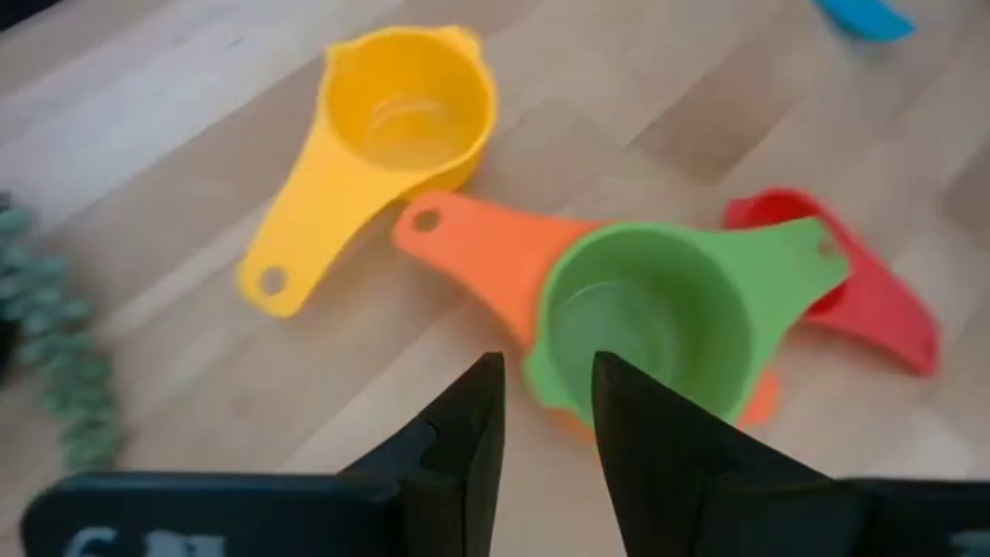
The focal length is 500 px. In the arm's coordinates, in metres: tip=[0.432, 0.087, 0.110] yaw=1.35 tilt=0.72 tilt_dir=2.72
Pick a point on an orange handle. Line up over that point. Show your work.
Orange handle: pixel (492, 246)
Spot straight below the gripper: (479, 419)
Error right in the image ≈ -0.003 m
Error up in the image ≈ 0.057 m
Image right, in the arm's axes = (cos(yaw), sin(yaw)) = (cos(1.35), sin(1.35)) = (0.219, 0.976)
Image up, in the arm's axes = (-sin(yaw), cos(yaw)) = (-0.976, 0.219)
Move = error right × image right + error up × image up = -0.003 × (0.219, 0.976) + 0.057 × (-0.976, 0.219) = (-0.056, 0.010) m
Goal = tip + move = (0.432, 0.087) + (-0.056, 0.010) = (0.376, 0.097) m
Distance to move = √((-0.056)² + 0.010²) = 0.057 m
Lined up already (within 0.02 m)? 0.057 ≥ 0.02, so no
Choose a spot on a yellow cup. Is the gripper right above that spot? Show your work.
Yellow cup: pixel (407, 105)
Spot straight below the gripper: (479, 419)
Error right in the image ≈ -0.040 m
Error up in the image ≈ 0.143 m
Image right, in the arm's axes = (cos(yaw), sin(yaw)) = (cos(1.35), sin(1.35)) = (0.219, 0.976)
Image up, in the arm's axes = (-sin(yaw), cos(yaw)) = (-0.976, 0.219)
Move = error right × image right + error up × image up = -0.040 × (0.219, 0.976) + 0.143 × (-0.976, 0.219) = (-0.148, -0.008) m
Goal = tip + move = (0.432, 0.087) + (-0.148, -0.008) = (0.284, 0.079) m
Distance to move = √((-0.148)² + (-0.008)²) = 0.148 m
Lined up (within 0.02 m)? 0.148 ≥ 0.02, so no
